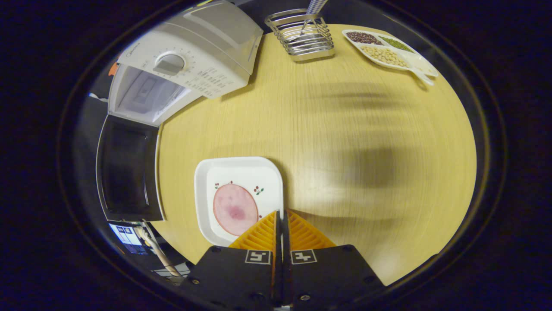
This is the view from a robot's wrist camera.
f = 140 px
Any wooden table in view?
yes

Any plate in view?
yes

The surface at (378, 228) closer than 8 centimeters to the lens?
no

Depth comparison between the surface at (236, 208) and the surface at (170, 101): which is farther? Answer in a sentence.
The more distant is the surface at (170, 101).

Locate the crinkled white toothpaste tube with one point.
I can't see the crinkled white toothpaste tube here.

